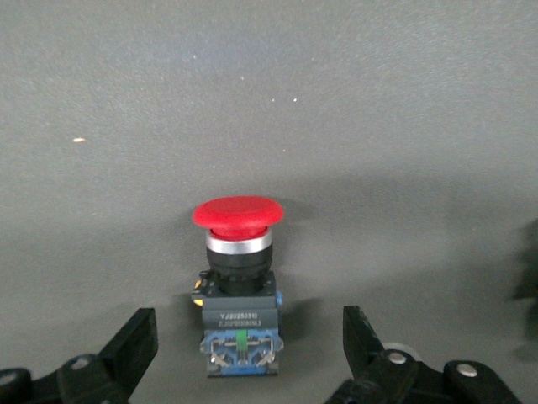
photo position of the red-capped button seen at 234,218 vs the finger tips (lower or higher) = higher
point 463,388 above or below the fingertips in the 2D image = below
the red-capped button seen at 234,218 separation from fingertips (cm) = 6.6
